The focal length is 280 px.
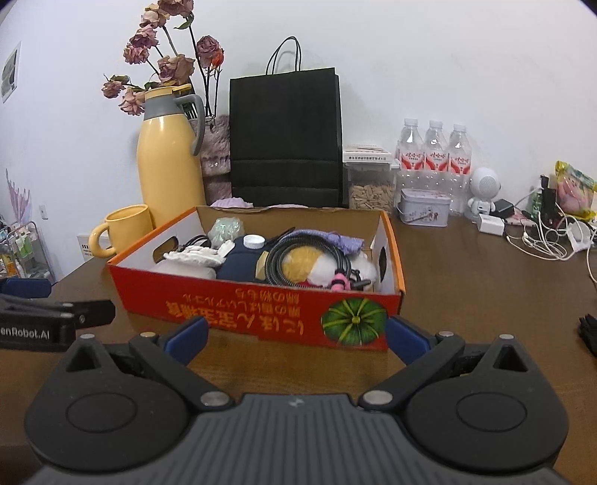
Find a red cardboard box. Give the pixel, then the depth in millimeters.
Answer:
(261, 305), 249 millimeters

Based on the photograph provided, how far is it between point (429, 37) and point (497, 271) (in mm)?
565

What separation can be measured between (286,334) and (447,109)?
63.7 centimetres

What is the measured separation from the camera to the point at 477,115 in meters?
0.530

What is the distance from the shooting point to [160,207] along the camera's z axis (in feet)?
1.681

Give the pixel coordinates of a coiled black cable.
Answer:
(294, 257)

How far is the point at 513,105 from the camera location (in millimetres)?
483

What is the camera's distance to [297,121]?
0.550 m

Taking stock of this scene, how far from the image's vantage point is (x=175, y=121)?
1.566 ft

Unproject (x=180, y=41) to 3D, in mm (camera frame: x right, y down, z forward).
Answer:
(-349, -618, 601)

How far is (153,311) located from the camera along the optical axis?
29.4 cm

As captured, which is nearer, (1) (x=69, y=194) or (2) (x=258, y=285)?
(2) (x=258, y=285)

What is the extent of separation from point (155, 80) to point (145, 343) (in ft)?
2.981

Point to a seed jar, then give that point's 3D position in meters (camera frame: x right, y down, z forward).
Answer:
(371, 186), at (0.154, -0.133, 0.563)

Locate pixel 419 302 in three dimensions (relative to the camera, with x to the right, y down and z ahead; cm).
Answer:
(15.1, 6.6, 31.9)

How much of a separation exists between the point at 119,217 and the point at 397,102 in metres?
0.683

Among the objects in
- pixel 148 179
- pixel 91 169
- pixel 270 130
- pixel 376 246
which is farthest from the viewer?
pixel 91 169

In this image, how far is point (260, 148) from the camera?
59.8cm

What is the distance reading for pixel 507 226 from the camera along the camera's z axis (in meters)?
0.535

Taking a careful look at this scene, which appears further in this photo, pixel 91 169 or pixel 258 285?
pixel 91 169

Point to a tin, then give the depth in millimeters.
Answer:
(423,207), 536 millimeters
